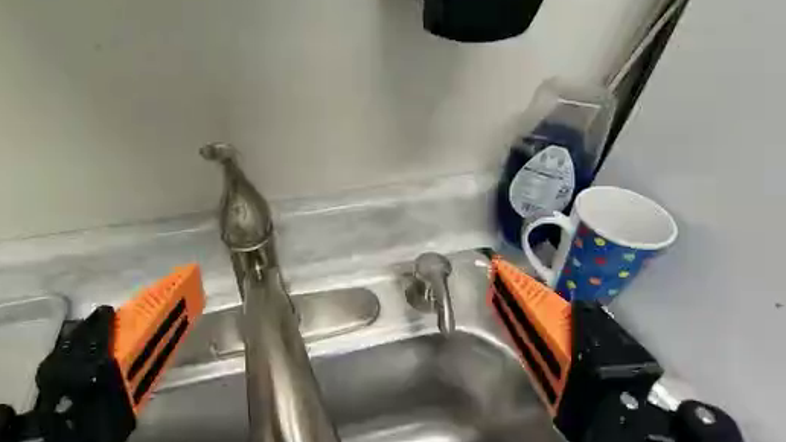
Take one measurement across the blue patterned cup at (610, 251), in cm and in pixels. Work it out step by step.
Real span ≈ 8.6 cm
Edges: (573, 211), (634, 277)
Span in pixels = √((634 − 573)² + (277 − 211)²) = 90 px
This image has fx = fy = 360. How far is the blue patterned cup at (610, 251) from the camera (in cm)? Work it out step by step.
Distance from the camera = focal length × real span ÷ span in pixels = 360 × 8.6 ÷ 90 = 34.4 cm
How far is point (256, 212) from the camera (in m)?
0.314
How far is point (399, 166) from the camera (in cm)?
46.2
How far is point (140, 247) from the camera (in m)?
0.423
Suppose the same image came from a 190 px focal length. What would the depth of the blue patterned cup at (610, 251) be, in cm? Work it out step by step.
Distance from the camera = focal length × real span ÷ span in pixels = 190 × 8.6 ÷ 90 = 18.2 cm
